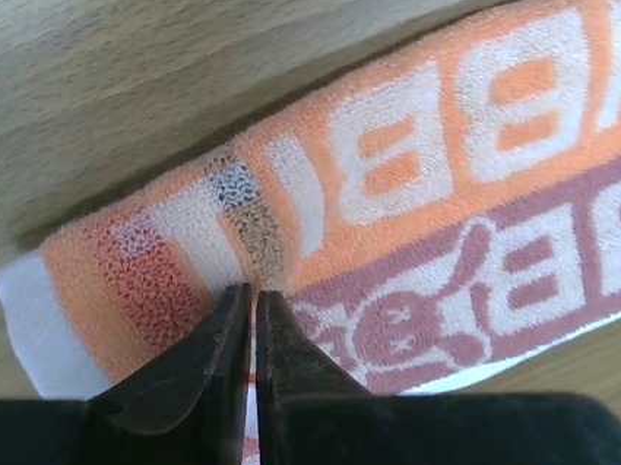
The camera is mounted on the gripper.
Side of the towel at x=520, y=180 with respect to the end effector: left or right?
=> right
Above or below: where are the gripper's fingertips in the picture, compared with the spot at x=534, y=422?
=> above
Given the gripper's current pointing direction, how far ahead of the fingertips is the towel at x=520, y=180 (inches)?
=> 1.5 in
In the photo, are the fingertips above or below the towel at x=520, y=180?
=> below
